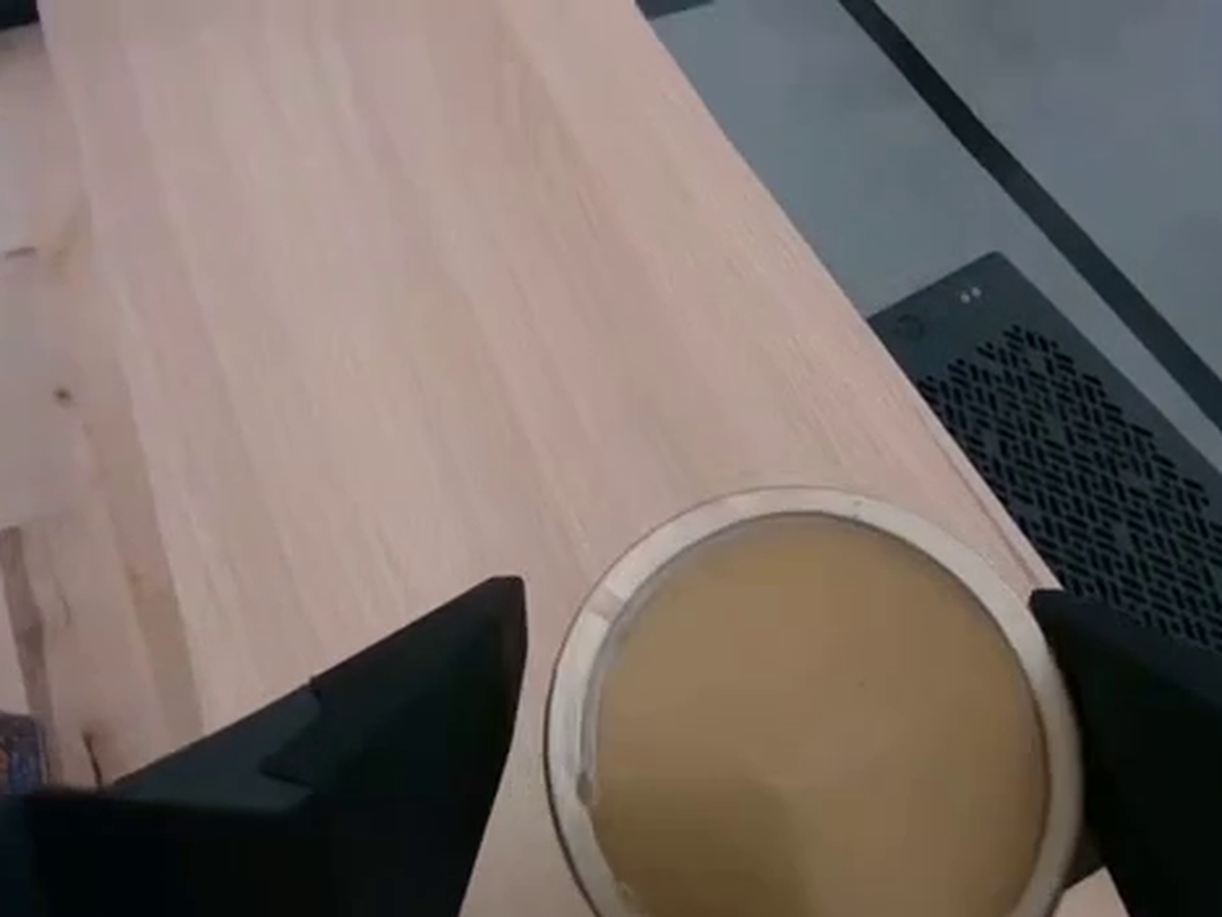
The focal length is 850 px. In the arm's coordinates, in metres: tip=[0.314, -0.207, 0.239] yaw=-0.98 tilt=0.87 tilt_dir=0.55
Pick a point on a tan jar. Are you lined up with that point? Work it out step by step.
Tan jar: at (815, 719)
Where the gripper would land if lowered vertically: (784, 621)
Error right in the picture ~ 0.002 m
Error up in the picture ~ -0.016 m
Picture right, in the arm's axes = (cos(yaw), sin(yaw)) = (cos(-0.98), sin(-0.98)) = (0.557, -0.830)
Picture up, in the arm's axes = (-sin(yaw), cos(yaw)) = (0.830, 0.557)
Move = error right * picture right + error up * picture up = 0.002 * (0.557, -0.830) + (-0.016) * (0.830, 0.557) = (-0.012, -0.011) m
Target = tip + move = (0.314, -0.207) + (-0.012, -0.011) = (0.302, -0.218) m
Length of the move = sqrt((-0.012)**2 + (-0.011)**2) = 0.016 m
Lined up (within 0.02 m)? 0.016 < 0.02, so yes
